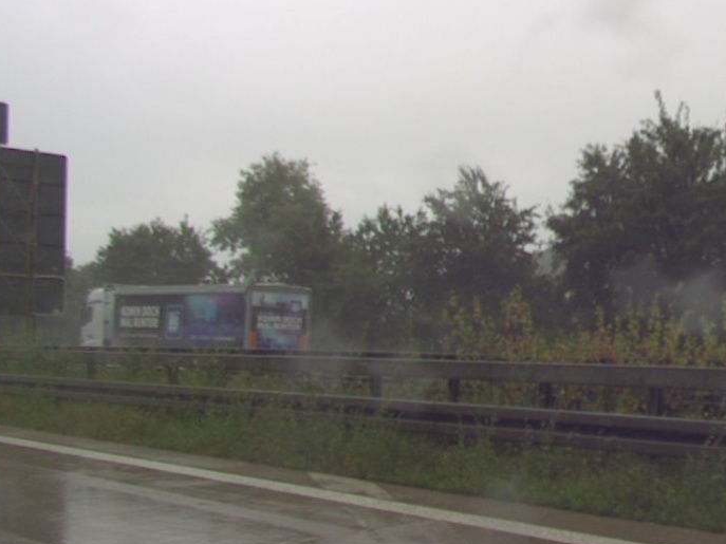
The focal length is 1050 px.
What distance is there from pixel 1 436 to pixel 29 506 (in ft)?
4.44

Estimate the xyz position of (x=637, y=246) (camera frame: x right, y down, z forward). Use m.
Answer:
(9.93, -0.92, 37.34)

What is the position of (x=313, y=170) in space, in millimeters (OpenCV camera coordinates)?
(-2719, -5869, 65499)

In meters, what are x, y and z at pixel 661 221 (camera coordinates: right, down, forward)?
(10.40, -1.78, 35.96)

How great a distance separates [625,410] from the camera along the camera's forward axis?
9.40 m

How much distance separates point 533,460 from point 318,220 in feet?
179

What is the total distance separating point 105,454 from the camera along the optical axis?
14.8 meters

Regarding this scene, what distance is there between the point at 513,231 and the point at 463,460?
36455mm

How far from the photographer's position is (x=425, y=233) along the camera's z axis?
48719 mm

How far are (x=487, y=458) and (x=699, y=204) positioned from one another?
26.8 metres

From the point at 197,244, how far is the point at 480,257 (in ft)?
95.9

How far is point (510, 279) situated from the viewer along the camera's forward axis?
44.6 meters

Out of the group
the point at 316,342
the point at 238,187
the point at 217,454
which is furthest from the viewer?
the point at 238,187

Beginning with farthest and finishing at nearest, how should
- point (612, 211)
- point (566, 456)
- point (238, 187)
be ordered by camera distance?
point (238, 187)
point (612, 211)
point (566, 456)

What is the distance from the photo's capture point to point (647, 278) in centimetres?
3814

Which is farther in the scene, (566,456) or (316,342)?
(316,342)

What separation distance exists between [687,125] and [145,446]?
98.7 ft

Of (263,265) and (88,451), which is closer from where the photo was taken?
(88,451)

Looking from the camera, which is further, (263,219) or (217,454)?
(263,219)

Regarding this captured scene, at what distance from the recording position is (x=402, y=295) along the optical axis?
165 ft

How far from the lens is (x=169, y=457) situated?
13.8m

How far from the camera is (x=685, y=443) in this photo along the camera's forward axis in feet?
26.4

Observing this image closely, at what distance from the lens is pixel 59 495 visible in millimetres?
17782
